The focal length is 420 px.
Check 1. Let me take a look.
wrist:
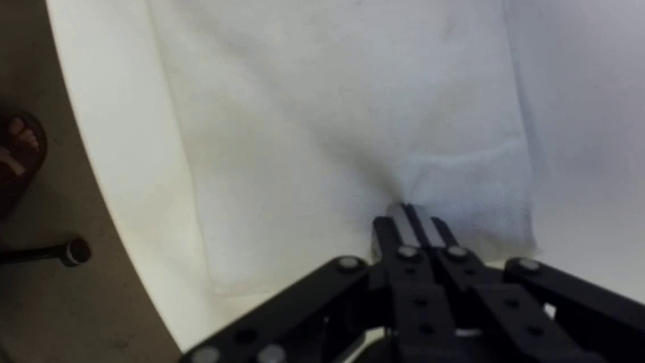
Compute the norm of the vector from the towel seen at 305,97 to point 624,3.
They're about 13.2 cm apart.
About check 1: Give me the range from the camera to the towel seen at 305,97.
It's roughly 18.0 cm from the lens.
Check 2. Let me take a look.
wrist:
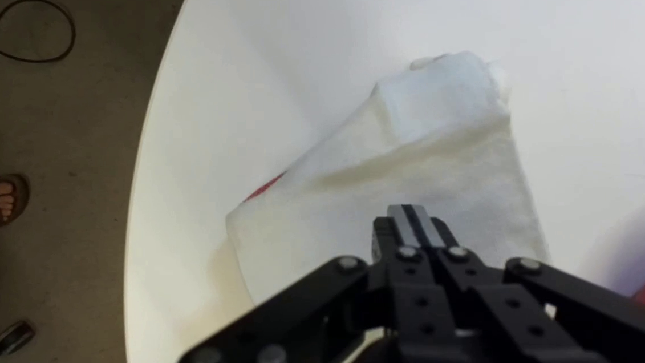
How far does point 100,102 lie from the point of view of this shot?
About 97.1 cm.
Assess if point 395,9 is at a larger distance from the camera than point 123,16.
no
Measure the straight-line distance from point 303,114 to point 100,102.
Best guess: 88.2 cm.
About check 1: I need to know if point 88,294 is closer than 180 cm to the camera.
yes
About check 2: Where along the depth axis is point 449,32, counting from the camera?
Point 449,32 sits about 25.2 cm away.
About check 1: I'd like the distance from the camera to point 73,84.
Somewhere near 20.5 cm.
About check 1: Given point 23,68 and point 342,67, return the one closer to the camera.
Pretty sure it's point 342,67.
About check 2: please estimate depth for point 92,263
Maybe 97.2 cm.
